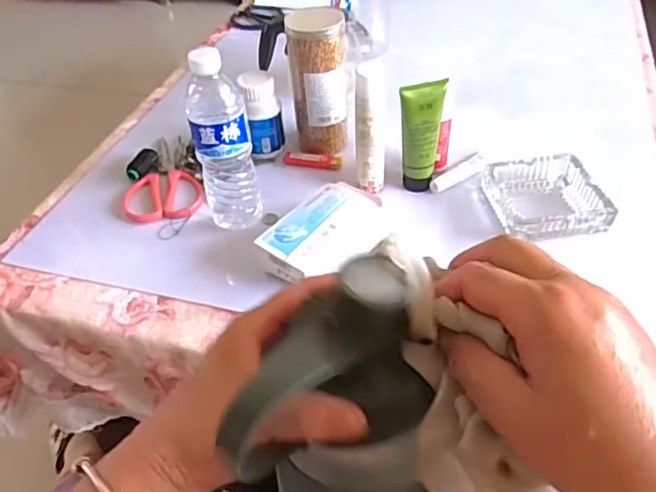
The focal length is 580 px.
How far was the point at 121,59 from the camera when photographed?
2.37 metres

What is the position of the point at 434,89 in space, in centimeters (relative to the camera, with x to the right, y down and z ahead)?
(12.2, -17.9, 66.1)

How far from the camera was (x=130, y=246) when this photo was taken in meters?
0.69

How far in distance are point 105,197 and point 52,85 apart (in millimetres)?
1862

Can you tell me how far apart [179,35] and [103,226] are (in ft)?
6.42

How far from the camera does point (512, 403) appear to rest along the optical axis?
21.7 cm

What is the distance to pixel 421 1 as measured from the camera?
1.09 metres

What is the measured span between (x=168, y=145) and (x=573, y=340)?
73.3cm

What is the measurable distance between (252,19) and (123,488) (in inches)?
41.36

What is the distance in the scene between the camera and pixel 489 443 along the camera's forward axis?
0.23 m

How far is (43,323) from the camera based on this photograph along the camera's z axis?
0.62 m

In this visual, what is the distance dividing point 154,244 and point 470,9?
0.76 metres

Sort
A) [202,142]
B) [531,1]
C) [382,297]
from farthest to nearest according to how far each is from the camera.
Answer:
1. [531,1]
2. [202,142]
3. [382,297]

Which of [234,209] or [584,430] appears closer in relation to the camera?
[584,430]

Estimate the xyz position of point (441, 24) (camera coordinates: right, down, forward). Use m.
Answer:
(0.206, -0.403, 1.048)

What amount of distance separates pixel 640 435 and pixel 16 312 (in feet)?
2.04

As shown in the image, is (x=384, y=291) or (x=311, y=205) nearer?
(x=384, y=291)

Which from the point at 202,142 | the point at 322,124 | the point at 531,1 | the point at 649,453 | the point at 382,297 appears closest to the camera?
the point at 649,453

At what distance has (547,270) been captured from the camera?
0.24m

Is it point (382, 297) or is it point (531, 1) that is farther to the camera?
point (531, 1)

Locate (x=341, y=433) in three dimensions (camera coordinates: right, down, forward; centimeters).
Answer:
(0.6, 8.0, 24.6)

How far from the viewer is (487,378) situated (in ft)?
0.75

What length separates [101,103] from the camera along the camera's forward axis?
7.680 ft
